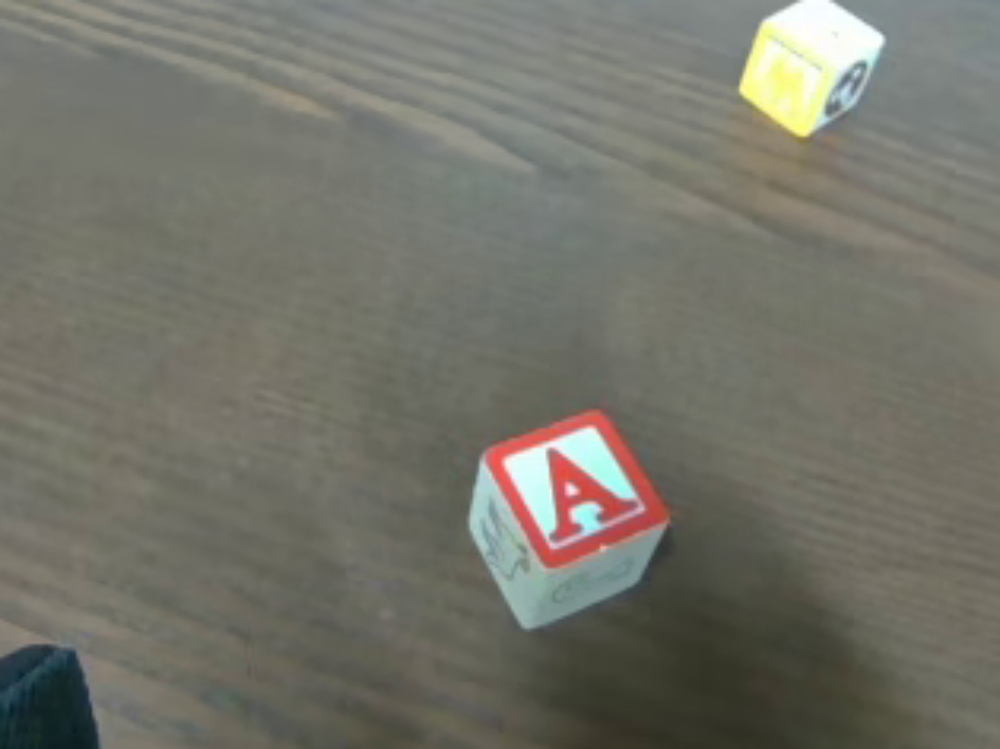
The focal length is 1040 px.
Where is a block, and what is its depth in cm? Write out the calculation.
Position in the image: (566, 509)
Edge pixels: (524, 435), (605, 597)
Size in the image = sqrt((605 - 524)^2 + (597 - 435)^2) = 181 px
True size: about 3.9 cm
Depth = focal length * true size / size in the image = 1040 * 3.9 / 181 = 22.4 cm
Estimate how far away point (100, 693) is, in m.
0.198
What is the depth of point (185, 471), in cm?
23.0
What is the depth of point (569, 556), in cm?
20.0
